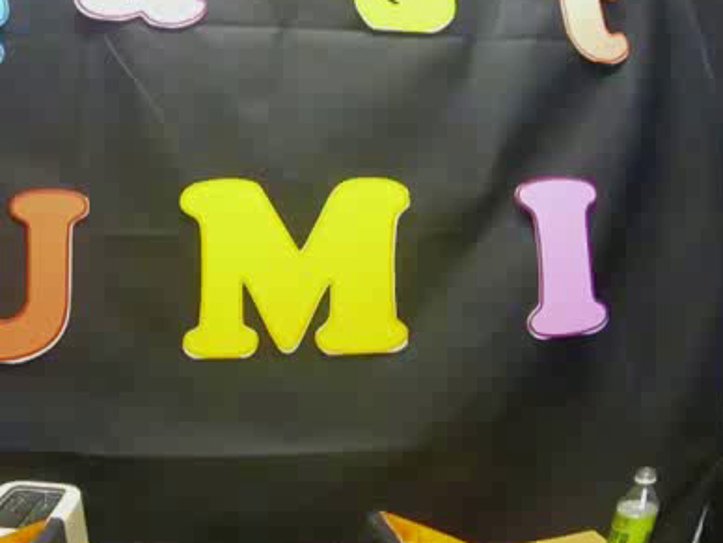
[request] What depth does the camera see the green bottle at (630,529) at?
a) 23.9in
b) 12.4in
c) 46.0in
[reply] a
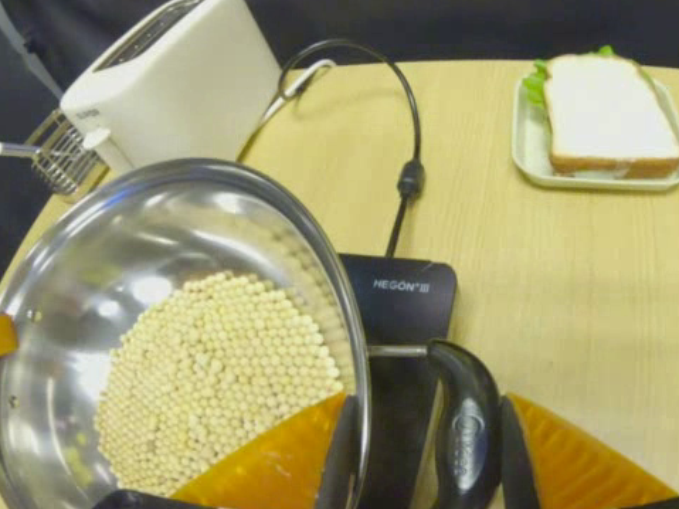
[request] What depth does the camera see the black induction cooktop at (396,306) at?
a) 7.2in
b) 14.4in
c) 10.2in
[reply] c
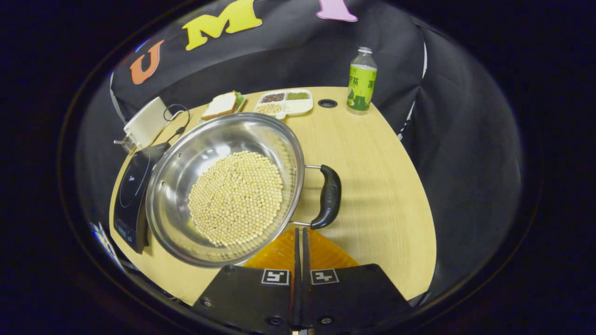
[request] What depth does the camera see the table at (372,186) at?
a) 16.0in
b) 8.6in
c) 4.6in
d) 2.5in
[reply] b
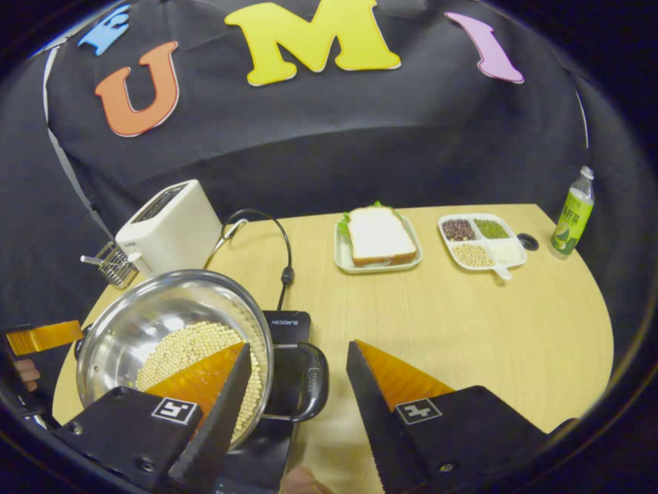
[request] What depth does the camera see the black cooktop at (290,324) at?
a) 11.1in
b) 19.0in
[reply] a
